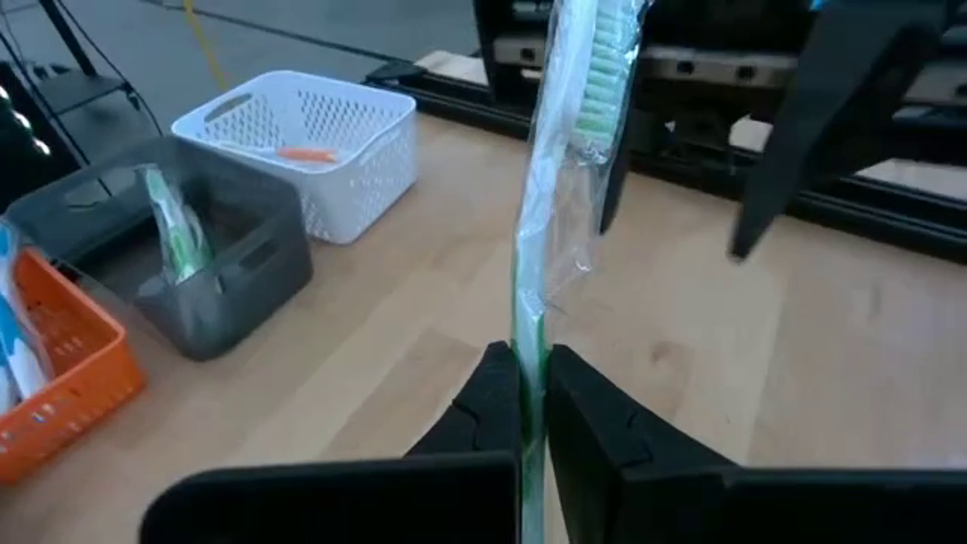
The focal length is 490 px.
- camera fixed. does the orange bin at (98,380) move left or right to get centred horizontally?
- right
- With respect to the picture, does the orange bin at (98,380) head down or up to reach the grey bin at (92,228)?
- up
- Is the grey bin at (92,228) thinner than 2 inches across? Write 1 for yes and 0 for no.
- 0
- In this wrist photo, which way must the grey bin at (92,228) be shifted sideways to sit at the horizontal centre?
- right
